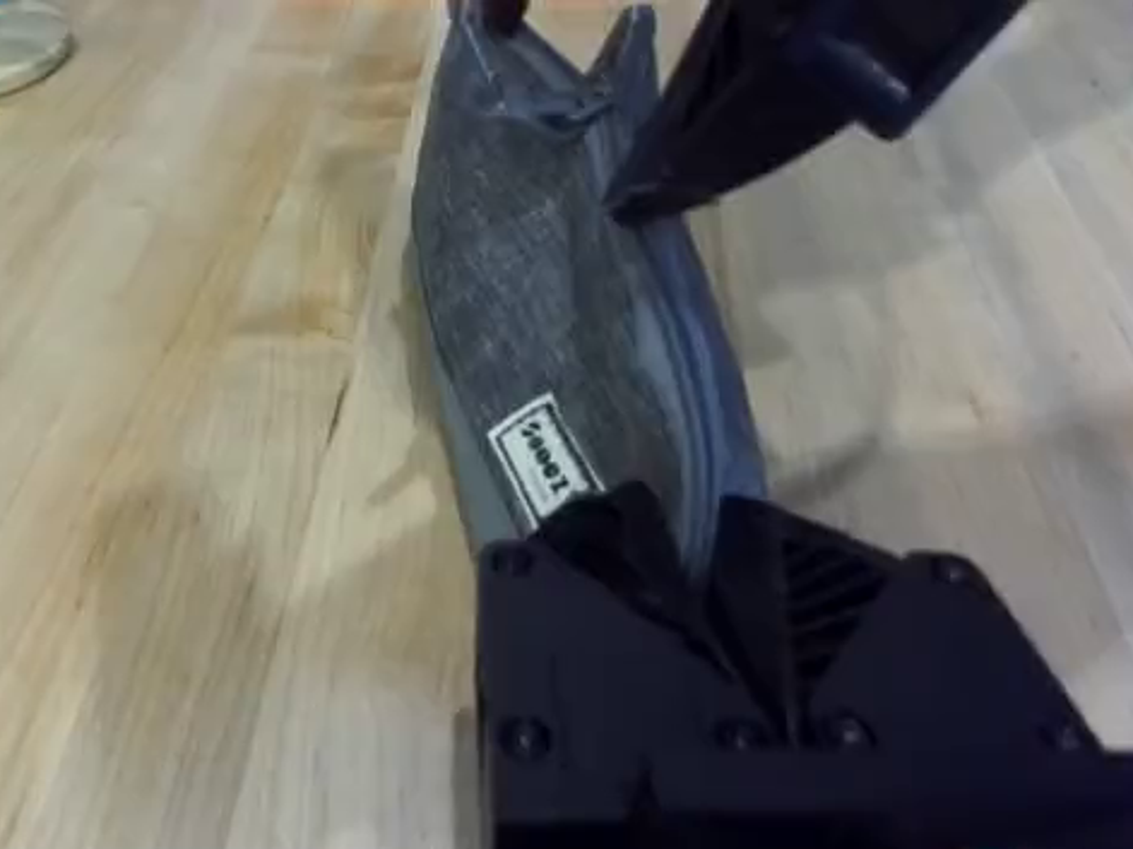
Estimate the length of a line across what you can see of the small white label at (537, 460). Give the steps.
True size ≈ 1.9 cm
Edge pixels: (508, 476), (573, 441)
Apparent size = √((573 − 508)² + (476 − 441)²) = 74 px
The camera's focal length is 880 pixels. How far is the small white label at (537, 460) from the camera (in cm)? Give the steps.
Distance = focal length × true size / apparent size = 880 × 1.9 / 74 = 22.6 cm
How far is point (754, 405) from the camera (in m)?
0.29
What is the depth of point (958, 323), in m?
0.32
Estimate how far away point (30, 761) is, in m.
0.21
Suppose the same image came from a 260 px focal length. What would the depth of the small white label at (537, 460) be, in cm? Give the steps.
Distance = focal length × true size / apparent size = 260 × 1.9 / 74 = 6.7 cm
